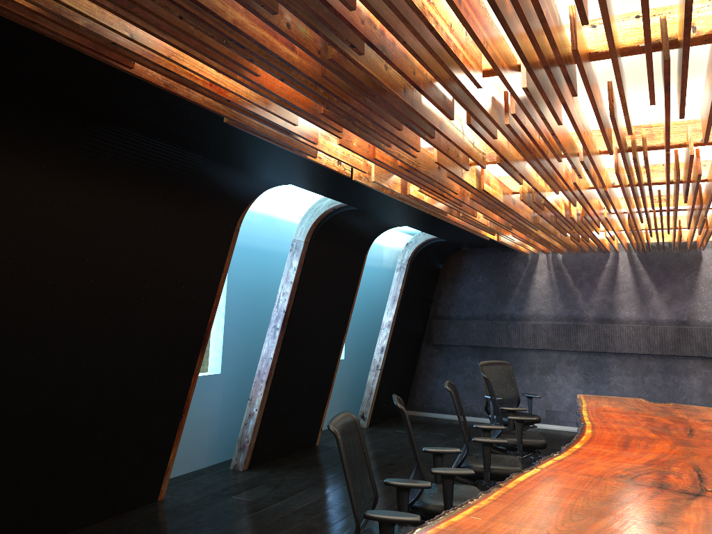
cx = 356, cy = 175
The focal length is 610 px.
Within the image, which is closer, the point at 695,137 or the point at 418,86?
the point at 418,86

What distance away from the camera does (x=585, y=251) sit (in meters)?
10.1

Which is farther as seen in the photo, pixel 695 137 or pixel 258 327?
pixel 258 327

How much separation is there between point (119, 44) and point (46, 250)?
243cm

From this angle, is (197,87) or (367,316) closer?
(197,87)

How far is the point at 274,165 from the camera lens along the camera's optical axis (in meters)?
5.19

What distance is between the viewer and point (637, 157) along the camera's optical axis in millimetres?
4540

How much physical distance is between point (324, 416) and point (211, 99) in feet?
21.7

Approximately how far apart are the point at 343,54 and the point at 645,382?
30.6 feet

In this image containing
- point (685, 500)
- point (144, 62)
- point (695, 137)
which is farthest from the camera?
point (695, 137)

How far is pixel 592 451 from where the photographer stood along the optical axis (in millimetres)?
4747

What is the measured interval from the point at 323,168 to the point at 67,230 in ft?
6.75

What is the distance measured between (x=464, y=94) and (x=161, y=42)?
153cm

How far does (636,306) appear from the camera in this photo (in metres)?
10.0

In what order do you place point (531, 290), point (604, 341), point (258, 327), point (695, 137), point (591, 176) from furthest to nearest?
1. point (531, 290)
2. point (604, 341)
3. point (258, 327)
4. point (591, 176)
5. point (695, 137)

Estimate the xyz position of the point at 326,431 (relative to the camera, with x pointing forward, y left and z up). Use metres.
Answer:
(9.58, 0.46, -4.02)

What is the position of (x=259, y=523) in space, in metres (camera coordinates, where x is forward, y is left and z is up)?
(5.36, 0.85, -3.06)

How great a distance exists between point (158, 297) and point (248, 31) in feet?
11.9

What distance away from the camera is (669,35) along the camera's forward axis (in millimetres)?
2829

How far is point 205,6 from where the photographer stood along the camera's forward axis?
2.23 meters

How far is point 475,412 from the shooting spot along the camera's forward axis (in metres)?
10.8

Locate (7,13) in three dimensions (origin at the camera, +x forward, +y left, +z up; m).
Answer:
(2.35, 1.34, 0.63)

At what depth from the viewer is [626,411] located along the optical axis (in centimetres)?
688
